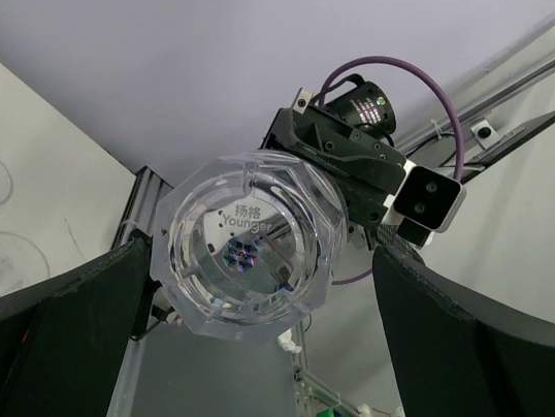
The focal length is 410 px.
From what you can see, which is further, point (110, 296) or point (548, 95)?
point (548, 95)

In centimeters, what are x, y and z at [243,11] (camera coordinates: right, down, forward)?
(-5.8, -33.8, 68.7)

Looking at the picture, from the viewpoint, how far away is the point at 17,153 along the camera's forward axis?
596 millimetres

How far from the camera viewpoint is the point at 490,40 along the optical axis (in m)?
0.798

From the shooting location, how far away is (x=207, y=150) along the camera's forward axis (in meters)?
0.848

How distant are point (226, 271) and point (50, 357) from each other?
0.202ft

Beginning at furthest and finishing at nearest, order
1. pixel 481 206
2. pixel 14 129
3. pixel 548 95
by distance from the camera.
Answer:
pixel 481 206, pixel 548 95, pixel 14 129

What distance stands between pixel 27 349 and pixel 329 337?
146.0 cm

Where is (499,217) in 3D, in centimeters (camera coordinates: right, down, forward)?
(64.1, 2.5, 116.2)

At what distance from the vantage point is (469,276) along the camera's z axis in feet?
4.265

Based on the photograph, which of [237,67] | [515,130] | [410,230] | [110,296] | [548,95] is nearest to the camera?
[110,296]

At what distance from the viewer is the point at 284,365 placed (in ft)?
3.031

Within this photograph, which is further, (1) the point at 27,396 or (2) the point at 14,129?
(2) the point at 14,129

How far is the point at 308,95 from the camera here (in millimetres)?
284

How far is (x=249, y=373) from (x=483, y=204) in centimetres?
78.9

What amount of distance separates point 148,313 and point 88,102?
1.357 ft

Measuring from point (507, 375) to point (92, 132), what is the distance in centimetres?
85.2

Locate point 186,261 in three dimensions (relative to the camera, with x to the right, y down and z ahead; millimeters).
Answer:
(-31, 18, 138)

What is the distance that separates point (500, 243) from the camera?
1220mm

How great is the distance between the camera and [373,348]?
4.903 ft

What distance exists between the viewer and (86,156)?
72.5 centimetres

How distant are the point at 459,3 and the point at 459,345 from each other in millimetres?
829

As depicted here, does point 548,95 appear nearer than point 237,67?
No
